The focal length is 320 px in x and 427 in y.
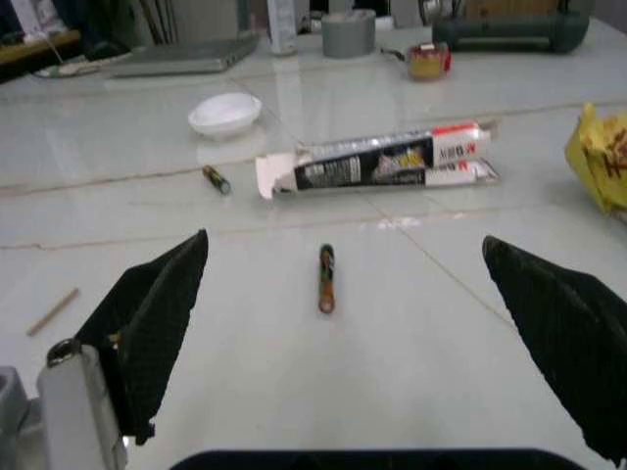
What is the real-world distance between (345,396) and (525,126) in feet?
1.008

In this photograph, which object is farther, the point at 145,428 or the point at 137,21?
the point at 137,21

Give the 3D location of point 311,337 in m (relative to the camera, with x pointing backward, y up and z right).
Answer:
(-0.188, -0.044, 0.000)

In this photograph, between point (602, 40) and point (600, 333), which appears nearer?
point (600, 333)

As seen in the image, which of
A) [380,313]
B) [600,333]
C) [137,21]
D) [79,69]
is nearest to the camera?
[600,333]

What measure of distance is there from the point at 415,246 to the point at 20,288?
30.8cm

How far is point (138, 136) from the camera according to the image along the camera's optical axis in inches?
17.25

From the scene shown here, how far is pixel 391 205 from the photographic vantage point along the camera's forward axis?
26.4 cm

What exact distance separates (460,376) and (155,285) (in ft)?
0.484

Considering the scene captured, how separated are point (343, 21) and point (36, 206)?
1.652ft

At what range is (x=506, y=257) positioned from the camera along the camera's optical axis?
102mm

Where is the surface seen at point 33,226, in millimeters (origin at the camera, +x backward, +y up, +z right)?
(-309, 9, -272)

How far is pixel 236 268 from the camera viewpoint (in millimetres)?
235

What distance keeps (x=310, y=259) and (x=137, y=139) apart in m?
0.329

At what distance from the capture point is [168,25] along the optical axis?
2.425m

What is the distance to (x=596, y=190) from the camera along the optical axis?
218 mm

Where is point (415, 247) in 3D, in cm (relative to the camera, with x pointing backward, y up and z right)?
(-22.7, -0.5, 7.6)

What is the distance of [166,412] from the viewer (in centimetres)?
16.8

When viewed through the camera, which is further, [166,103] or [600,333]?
[166,103]

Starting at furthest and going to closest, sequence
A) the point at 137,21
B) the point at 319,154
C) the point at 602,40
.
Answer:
the point at 137,21
the point at 602,40
the point at 319,154

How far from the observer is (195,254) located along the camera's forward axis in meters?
0.107

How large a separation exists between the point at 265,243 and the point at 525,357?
176 millimetres

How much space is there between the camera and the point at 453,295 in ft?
0.642
